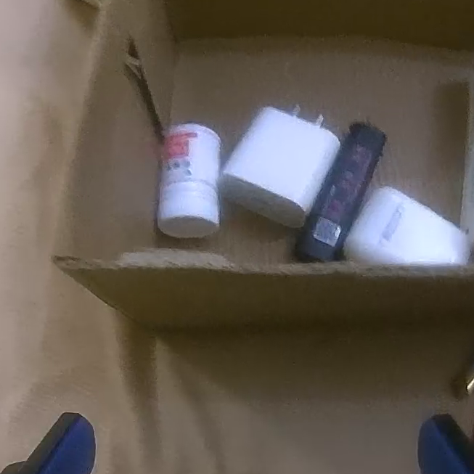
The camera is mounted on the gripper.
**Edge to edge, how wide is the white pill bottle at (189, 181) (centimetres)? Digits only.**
2.5

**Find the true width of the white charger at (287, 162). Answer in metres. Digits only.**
0.040

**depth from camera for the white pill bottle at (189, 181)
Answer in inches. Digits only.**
7.2

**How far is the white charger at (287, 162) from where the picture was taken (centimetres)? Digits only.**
18.5

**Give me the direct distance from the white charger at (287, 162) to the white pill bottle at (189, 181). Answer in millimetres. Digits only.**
42

